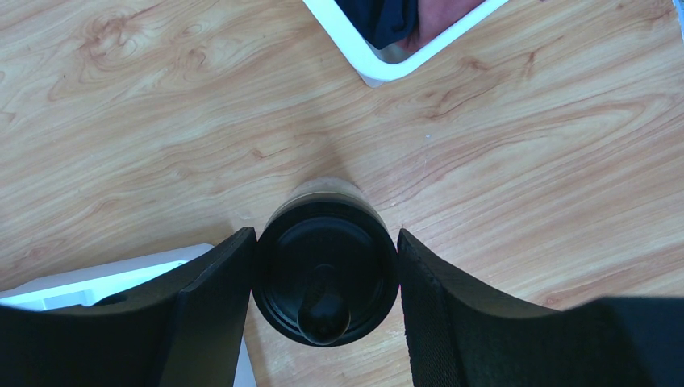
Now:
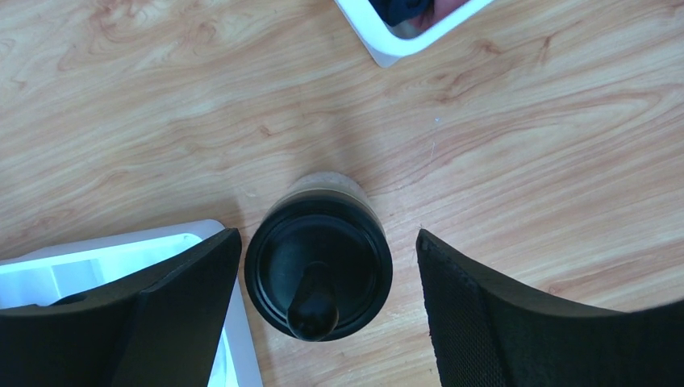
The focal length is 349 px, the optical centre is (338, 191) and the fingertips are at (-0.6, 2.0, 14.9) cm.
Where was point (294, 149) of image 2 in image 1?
[286, 170]
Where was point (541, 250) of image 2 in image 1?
[537, 261]
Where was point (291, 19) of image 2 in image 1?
[280, 43]
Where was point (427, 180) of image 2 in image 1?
[420, 196]
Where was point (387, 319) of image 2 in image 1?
[386, 337]
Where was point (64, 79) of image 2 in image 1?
[54, 109]
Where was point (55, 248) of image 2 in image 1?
[47, 279]
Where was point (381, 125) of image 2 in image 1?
[373, 143]
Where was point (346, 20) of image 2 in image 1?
[333, 43]
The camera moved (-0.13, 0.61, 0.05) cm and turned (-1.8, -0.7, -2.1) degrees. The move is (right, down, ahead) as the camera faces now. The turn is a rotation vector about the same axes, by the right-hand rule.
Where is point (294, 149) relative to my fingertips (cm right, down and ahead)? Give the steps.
In image 1: (286, 170)
Lens distortion: small
Corrected for the turn = (286, 170) rotated by (1.8, 0.7, 2.1) degrees = (291, 157)
Shift in y = 157 - 149 = 8 px, too small to triangulate
Estimated depth ≈ 24.3 cm
Right of the camera = (x - centre x) * depth / focal length = (294 - 338) * 24.3 / 349 = -3.1 cm
Down from the camera = (y - centre y) * depth / focal length = (149 - 191) * 24.3 / 349 = -2.9 cm
From the fingertips = (right, down, depth) - fingertips = (-3.1, -2.9, 24.3) - (-0.6, 2.0, 14.9) = (-2.5, -4.9, 9.4) cm
Would the fingertips close on that exact spot? no
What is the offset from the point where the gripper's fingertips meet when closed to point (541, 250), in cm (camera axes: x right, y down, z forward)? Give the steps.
In image 1: (537, 261)
Lens distortion: small
Corrected for the turn = (537, 261) rotated by (1.8, 0.7, 2.1) degrees = (539, 257)
Shift in y = 257 - 250 = 7 px, too small to triangulate
Estimated depth ≈ 25.4 cm
Right of the camera = (x - centre x) * depth / focal length = (541 - 338) * 25.4 / 349 = 14.8 cm
Down from the camera = (y - centre y) * depth / focal length = (250 - 191) * 25.4 / 349 = 4.3 cm
From the fingertips = (right, down, depth) - fingertips = (14.8, 4.3, 25.4) - (-0.6, 2.0, 14.9) = (15.4, 2.3, 10.5) cm
Would the fingertips close on that exact spot? no
